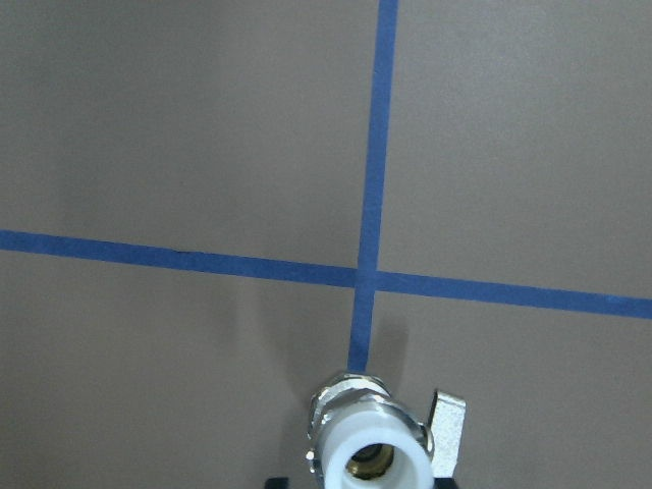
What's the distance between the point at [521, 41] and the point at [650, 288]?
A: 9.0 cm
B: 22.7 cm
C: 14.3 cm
C: 14.3 cm

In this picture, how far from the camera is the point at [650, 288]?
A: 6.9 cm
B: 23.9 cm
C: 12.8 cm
B: 23.9 cm

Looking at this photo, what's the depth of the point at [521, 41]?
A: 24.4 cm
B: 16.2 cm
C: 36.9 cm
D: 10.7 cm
A: 24.4 cm

